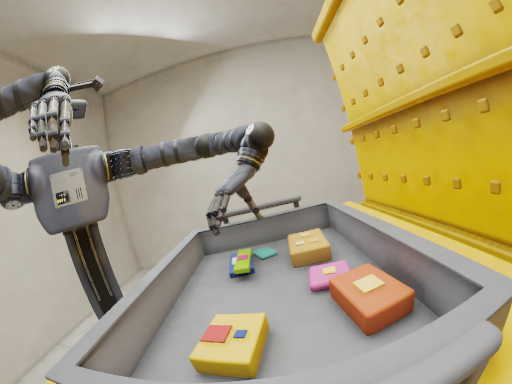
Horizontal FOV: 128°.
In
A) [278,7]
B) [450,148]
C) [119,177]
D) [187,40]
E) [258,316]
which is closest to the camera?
[258,316]

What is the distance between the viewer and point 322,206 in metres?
0.690

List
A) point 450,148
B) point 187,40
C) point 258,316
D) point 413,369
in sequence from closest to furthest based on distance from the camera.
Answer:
point 413,369
point 258,316
point 450,148
point 187,40

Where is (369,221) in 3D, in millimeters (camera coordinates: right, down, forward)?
(220, 57, 403)

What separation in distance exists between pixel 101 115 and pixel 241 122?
2.005 m

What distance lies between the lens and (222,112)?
2.622m

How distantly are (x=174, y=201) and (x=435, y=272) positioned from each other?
2811 millimetres

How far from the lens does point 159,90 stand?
2597 millimetres

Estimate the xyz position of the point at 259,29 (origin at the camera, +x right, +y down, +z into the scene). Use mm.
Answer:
(41, -1908, 2217)

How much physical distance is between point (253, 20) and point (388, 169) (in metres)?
2.233

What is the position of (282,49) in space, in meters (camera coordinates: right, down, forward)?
(0.340, -1.829, 2.531)

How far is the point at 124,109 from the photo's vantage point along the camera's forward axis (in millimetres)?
2622

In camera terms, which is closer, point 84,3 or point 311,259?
point 311,259

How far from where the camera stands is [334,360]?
0.661 ft

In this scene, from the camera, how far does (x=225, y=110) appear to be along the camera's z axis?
2.619 metres

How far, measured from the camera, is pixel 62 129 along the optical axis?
0.234m

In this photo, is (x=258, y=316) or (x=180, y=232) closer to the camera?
(x=258, y=316)

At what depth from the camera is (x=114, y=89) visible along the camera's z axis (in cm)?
259.0

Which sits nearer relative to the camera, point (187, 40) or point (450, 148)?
point (450, 148)

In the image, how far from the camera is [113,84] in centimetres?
244.8

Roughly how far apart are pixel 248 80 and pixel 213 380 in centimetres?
286.0

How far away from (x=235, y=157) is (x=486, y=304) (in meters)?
2.654

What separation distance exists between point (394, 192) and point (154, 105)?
9.326ft
